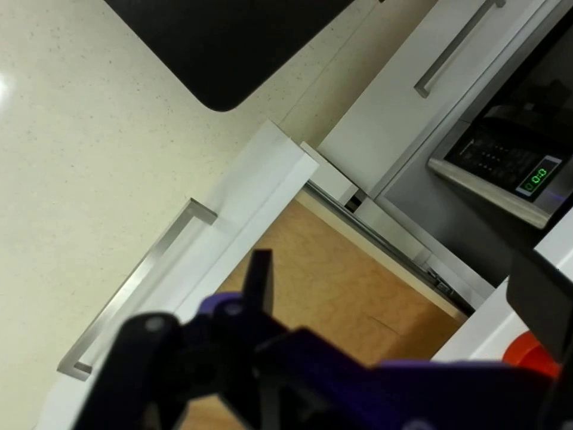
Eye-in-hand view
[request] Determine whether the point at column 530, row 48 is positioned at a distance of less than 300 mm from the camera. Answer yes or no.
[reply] No
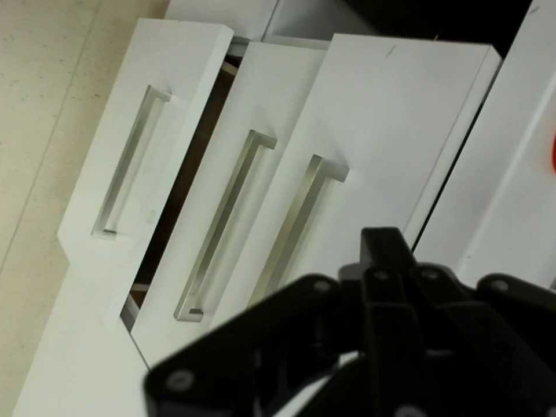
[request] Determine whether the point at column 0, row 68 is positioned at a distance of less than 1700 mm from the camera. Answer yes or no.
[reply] Yes
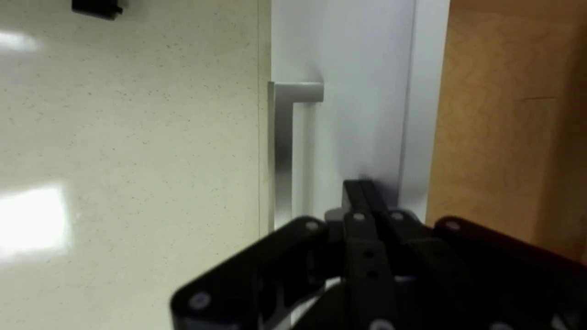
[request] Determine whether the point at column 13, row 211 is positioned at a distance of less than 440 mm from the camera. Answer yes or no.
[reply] Yes
